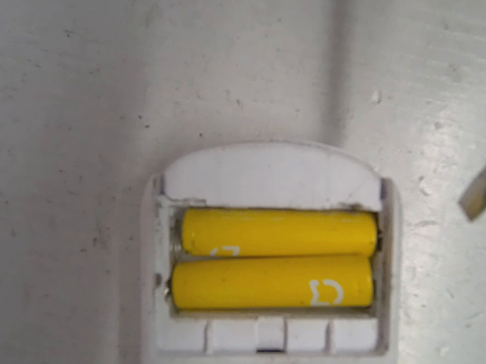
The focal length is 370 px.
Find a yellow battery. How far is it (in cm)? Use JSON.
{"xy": [253, 281], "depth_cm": 7.8}
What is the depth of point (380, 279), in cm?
8.0
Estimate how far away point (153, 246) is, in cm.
8.0
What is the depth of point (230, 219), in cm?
7.9
